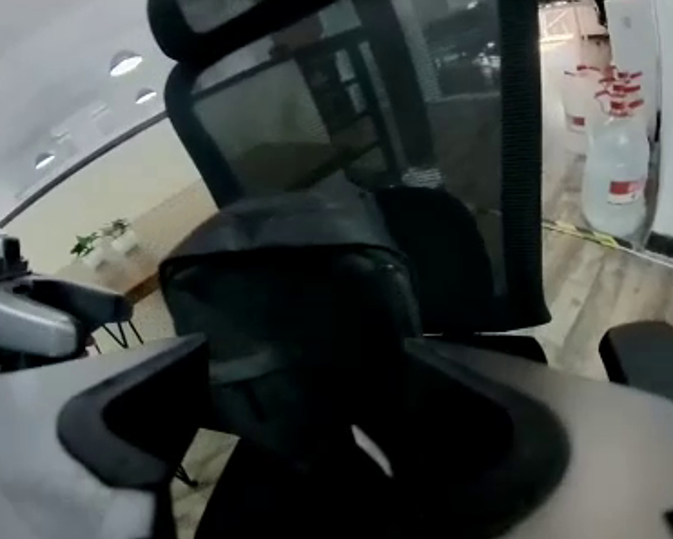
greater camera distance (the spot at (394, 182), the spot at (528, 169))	The spot at (394, 182).
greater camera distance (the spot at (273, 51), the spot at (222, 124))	The spot at (222, 124).
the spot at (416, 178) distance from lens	32.3 centimeters.
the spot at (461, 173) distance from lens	30.3 centimeters.
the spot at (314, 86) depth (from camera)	29.1 centimeters.
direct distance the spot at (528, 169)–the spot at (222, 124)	41.2 centimeters.
